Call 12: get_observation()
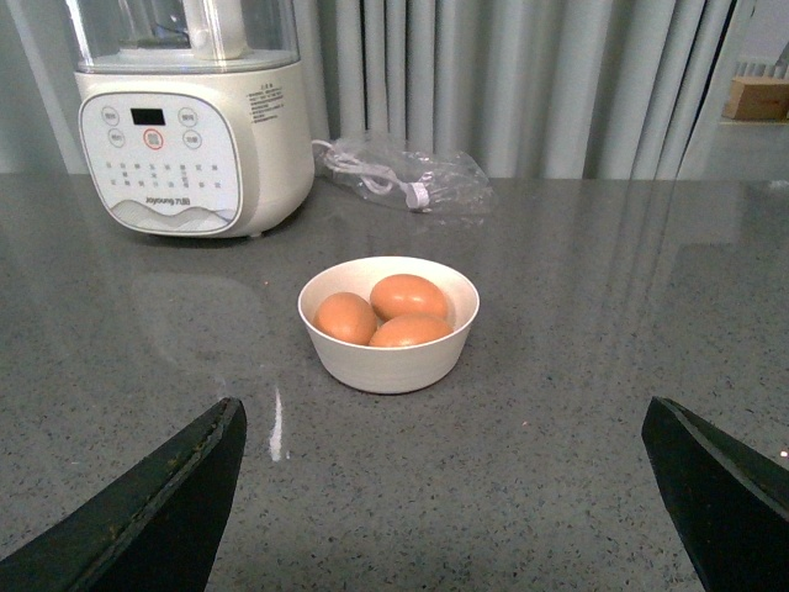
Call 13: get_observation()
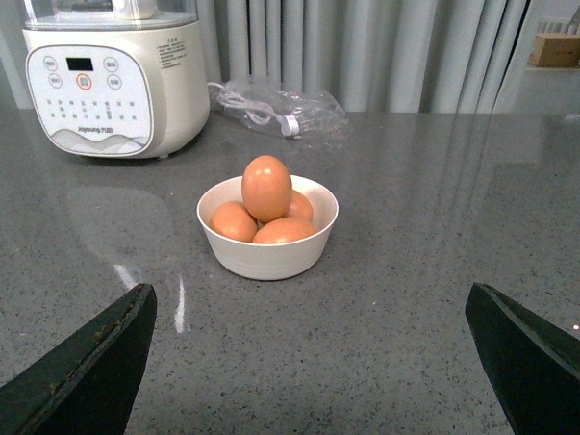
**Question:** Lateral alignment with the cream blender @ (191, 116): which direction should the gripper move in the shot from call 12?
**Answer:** Left

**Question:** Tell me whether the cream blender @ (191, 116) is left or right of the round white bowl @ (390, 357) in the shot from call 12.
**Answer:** Left

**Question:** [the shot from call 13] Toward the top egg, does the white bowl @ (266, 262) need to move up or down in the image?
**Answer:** Up

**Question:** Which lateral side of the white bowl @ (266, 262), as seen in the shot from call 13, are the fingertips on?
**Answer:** Right

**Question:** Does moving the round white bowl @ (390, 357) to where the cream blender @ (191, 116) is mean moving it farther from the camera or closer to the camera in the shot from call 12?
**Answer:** Farther

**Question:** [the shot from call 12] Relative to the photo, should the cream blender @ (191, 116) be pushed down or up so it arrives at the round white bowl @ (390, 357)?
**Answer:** Down

